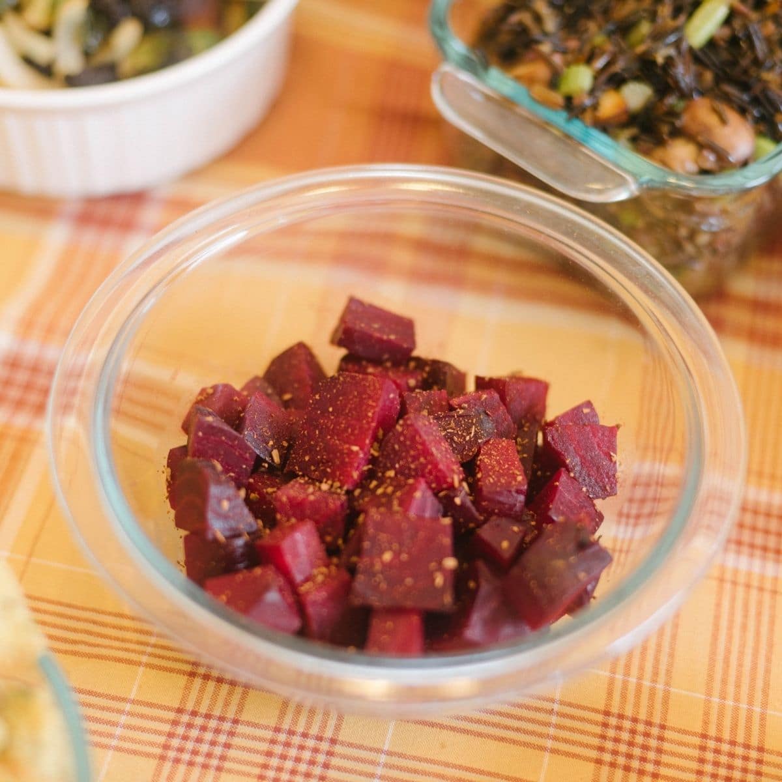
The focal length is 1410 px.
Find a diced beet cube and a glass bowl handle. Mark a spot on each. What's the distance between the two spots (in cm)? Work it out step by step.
Diced beet cube: pixel (343, 427), depth ~ 33.2 cm
Glass bowl handle: pixel (527, 139), depth ~ 38.6 cm
Offset in the image plane ~ 9.1 cm
Depth offset = 38.6 - 33.2 = 5.4 cm
Straight-line distance = sqrt(offset in the image plane**2 + depth offset**2) = sqrt(9.1**2 + 5.4**2) = 10.6 cm
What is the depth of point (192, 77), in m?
0.400
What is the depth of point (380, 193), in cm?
37.6
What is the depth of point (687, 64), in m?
0.395
